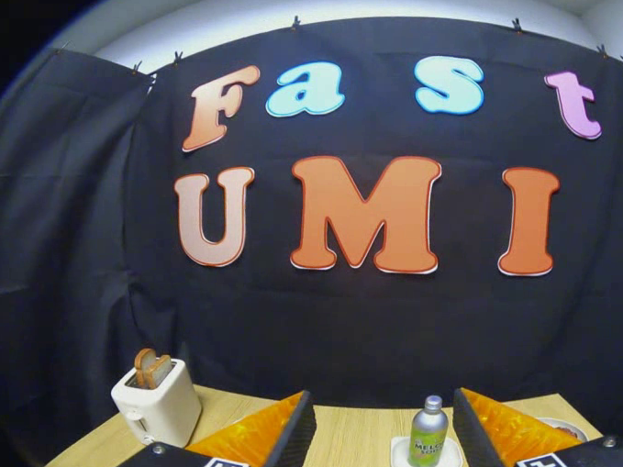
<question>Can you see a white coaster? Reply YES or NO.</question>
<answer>YES</answer>
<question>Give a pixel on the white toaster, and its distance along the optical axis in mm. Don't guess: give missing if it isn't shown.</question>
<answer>157,405, 416 mm</answer>
